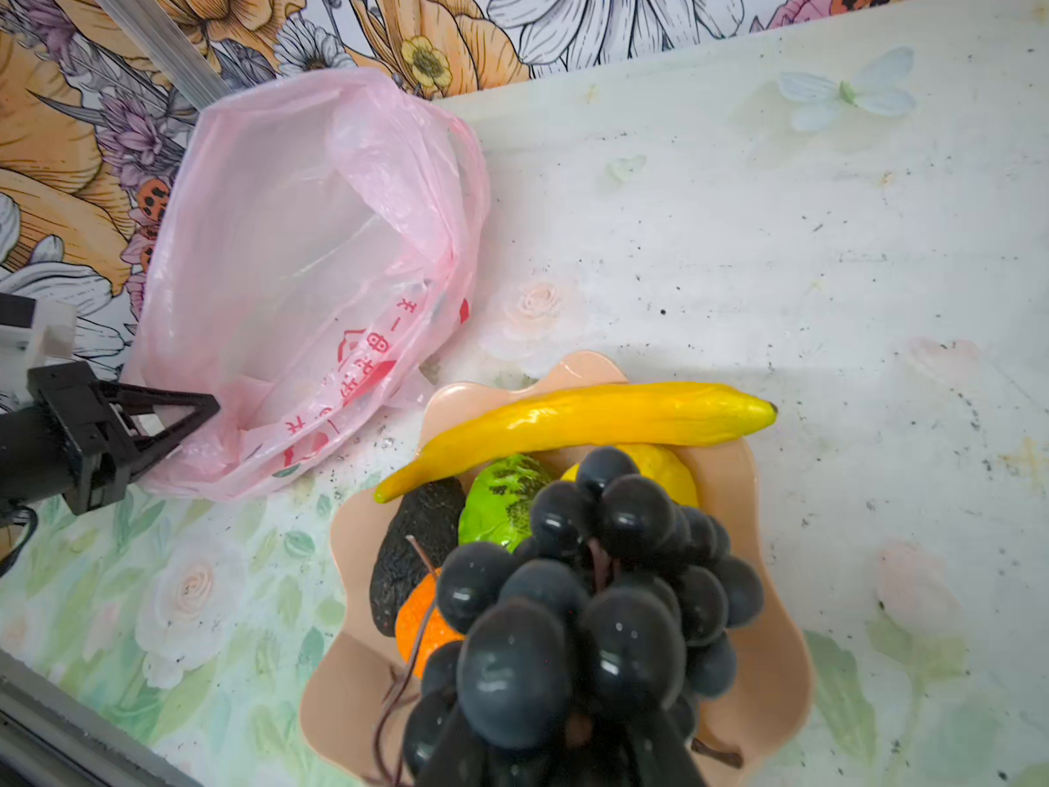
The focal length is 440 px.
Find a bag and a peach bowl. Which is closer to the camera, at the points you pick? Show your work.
Bag: at (305, 157), depth ~ 39.1 cm
Peach bowl: at (751, 719), depth ~ 17.7 cm
Depths: 17.7 < 39.1
Closer to the camera: peach bowl
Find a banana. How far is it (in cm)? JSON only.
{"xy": [663, 414], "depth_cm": 20.2}
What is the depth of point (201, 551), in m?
0.385
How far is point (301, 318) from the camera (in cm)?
48.4
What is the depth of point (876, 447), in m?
0.254
